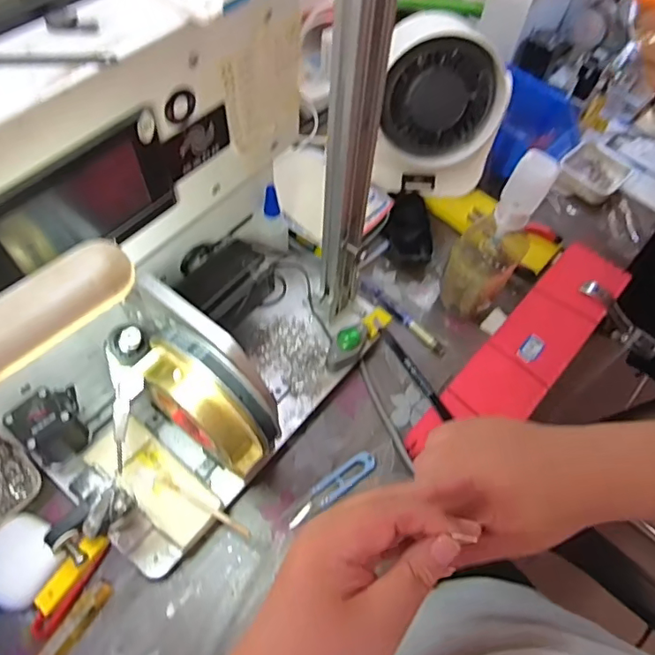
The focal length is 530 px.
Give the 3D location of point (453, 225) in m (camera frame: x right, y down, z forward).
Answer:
(0.163, -0.132, 0.683)

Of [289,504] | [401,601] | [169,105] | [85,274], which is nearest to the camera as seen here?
[85,274]

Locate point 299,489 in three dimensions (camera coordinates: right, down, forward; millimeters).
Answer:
(-27, 160, 522)

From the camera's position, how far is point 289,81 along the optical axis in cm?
42.2

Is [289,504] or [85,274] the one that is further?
[289,504]

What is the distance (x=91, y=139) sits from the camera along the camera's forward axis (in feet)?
1.018

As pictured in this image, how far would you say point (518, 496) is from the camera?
0.297m

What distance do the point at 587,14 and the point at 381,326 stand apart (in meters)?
0.604

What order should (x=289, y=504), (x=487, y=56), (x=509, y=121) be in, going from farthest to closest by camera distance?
(x=509, y=121) → (x=487, y=56) → (x=289, y=504)

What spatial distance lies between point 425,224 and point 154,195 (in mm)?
388

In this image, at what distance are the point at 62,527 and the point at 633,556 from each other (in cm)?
53.9

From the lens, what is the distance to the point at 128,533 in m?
0.464

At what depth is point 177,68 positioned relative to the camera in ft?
1.084

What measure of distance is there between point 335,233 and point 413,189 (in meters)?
0.259

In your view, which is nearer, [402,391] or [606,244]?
[402,391]

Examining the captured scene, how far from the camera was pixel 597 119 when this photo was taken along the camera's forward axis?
76.1 cm

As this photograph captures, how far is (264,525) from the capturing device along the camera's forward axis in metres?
0.504

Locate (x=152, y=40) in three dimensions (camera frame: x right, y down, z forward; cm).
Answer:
(-10.1, -16.6, 30.5)

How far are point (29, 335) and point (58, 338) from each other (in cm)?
1.1

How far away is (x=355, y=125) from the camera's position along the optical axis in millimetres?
379

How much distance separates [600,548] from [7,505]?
58.9cm

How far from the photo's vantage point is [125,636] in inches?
17.76

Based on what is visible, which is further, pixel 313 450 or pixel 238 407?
pixel 313 450
